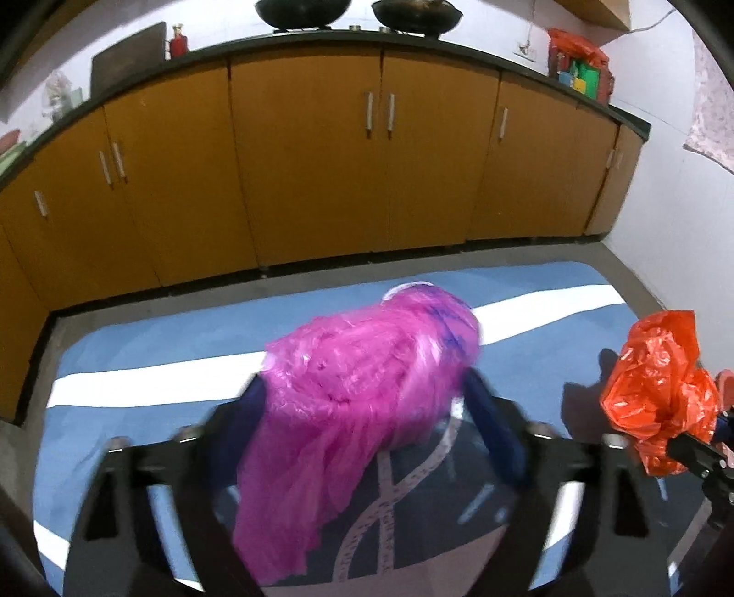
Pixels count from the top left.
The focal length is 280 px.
Operator: Can you tell how much farther the camera is from pixel [589, 277] than from the measuring tape @ [390, 496]? Reply in plain English.
Robot: Estimated 11.7 cm.
Operator: Estimate the true distance between pixel [279, 523] and the measuring tape @ [390, 496]. Reply in plain English.
Robot: ~5.4 cm
Operator: What is the depth value of the pink bag @ [363, 368]? Reply in plain English.
Robot: I'd estimate 9.6 cm.
Operator: Which has the larger distance to the camera, pixel [258, 115] or pixel [279, 523]? Reply in plain English.
Robot: Pixel [258, 115] is further.
Operator: depth from camera for pixel [532, 361]
Reply in plain English.
Robot: Roughly 15.8 cm from the viewpoint.
Operator: How far is pixel [450, 394] away from the pink bag @ [363, 368]? Reply in plain English.
Robot: Looks like 4.0 cm.
